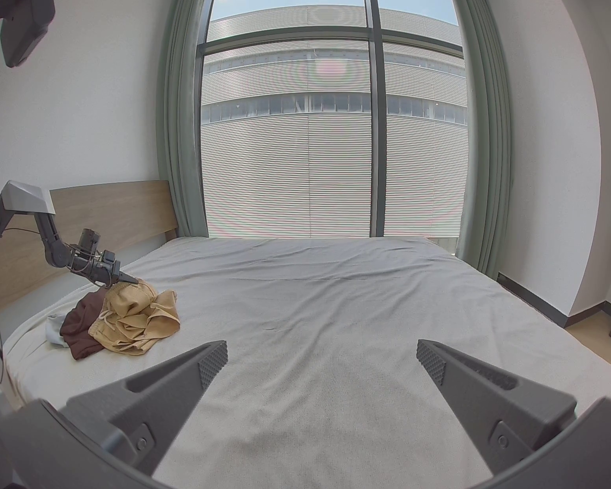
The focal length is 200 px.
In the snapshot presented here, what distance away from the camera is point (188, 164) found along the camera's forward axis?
1.377 m

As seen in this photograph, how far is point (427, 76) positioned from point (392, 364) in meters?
1.902

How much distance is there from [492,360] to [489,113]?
5.646ft

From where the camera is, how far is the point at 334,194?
5.079 ft

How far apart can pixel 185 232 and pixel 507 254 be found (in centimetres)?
262.7

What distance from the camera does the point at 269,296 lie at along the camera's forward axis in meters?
0.715

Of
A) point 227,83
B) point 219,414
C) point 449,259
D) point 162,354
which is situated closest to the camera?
point 219,414

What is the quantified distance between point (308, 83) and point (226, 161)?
89.6cm

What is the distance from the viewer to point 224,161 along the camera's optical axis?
1.525 m

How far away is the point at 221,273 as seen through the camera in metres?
0.908

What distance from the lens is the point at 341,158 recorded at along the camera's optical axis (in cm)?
147.0

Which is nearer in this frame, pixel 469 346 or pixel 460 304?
pixel 469 346

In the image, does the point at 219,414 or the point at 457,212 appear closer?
the point at 219,414

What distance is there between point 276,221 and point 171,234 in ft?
2.865

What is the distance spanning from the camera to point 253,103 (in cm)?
139.2

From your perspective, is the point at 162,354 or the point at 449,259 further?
the point at 449,259

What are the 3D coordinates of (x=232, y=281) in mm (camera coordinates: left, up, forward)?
(308, -155, 834)

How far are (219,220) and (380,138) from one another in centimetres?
140.5

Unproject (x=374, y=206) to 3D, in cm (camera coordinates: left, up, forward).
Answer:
(-51.8, 28.9, 147.0)

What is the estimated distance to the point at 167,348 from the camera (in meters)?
0.459

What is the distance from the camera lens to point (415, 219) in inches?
56.38

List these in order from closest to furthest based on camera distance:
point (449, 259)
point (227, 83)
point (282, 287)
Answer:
point (282, 287) < point (449, 259) < point (227, 83)

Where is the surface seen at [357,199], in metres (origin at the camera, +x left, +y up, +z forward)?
(-0.403, 0.353, 1.547)
